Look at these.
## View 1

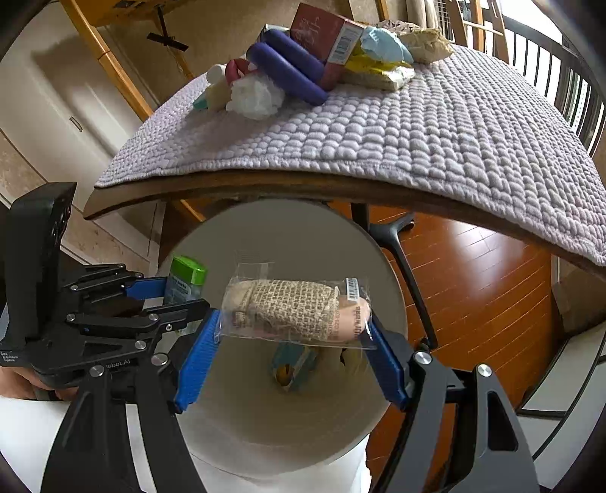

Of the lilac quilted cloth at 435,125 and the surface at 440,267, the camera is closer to the lilac quilted cloth at 435,125.
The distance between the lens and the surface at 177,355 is 8cm.
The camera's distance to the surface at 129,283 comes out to 14cm.
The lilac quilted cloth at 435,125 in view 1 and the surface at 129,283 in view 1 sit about 26cm from each other.
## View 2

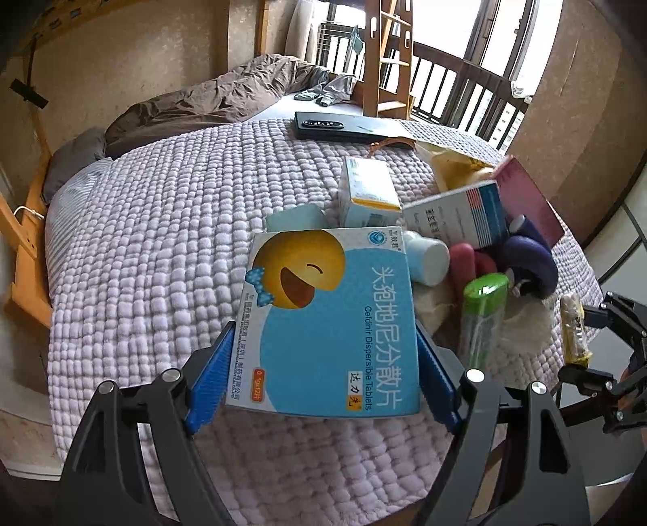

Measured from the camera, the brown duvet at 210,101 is 124cm away.
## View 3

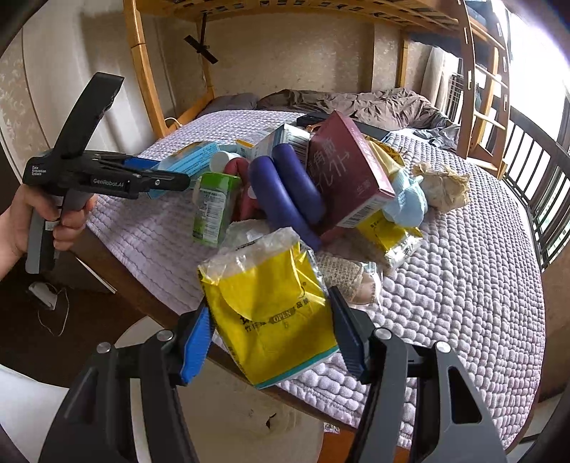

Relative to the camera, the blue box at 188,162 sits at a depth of 20cm.
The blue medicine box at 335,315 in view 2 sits 10cm from the camera.
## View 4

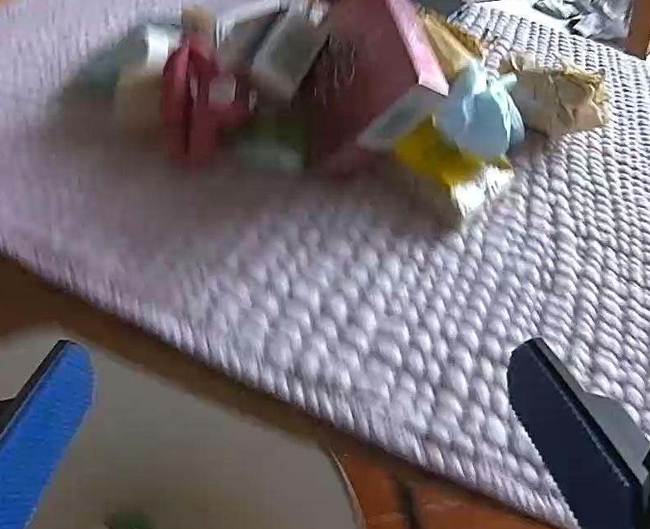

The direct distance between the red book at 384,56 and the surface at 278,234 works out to 10cm.
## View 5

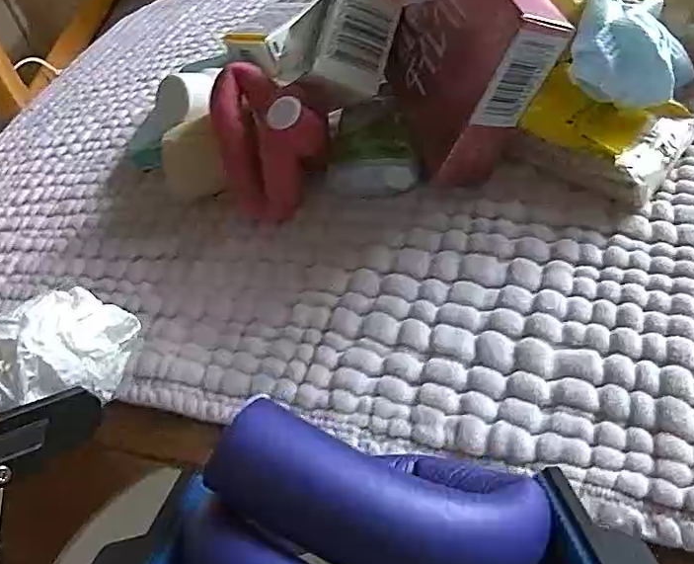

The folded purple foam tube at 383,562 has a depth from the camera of 9cm.
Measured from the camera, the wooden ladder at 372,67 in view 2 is 90cm away.
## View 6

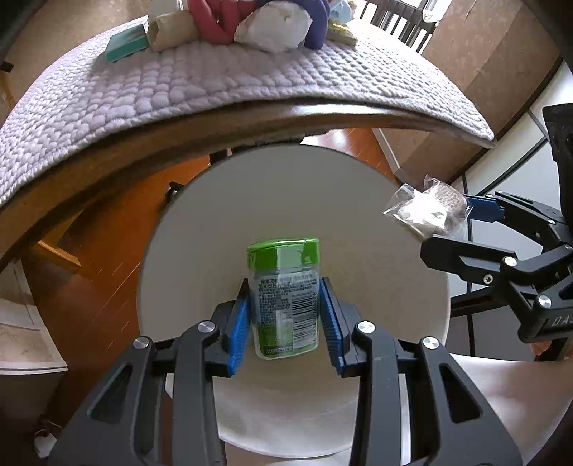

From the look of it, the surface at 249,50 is 12cm from the camera.
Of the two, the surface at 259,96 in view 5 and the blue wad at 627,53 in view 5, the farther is the surface at 259,96 in view 5.
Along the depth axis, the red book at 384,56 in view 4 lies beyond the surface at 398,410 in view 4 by 3cm.
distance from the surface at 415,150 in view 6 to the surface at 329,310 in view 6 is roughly 140cm
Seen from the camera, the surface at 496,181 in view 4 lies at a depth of 27cm.
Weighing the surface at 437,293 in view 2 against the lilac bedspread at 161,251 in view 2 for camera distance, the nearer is the surface at 437,293 in view 2.
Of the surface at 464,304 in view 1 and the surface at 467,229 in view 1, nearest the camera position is the surface at 464,304 in view 1.
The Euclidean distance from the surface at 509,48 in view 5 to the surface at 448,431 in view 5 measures 13cm.
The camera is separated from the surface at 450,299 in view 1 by 95cm.
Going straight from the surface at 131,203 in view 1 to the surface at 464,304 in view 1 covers 129cm.
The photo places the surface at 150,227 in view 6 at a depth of 93cm.
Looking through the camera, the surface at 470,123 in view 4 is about 26cm away.
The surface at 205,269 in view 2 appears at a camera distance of 16cm.
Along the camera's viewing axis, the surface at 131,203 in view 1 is 23cm out.
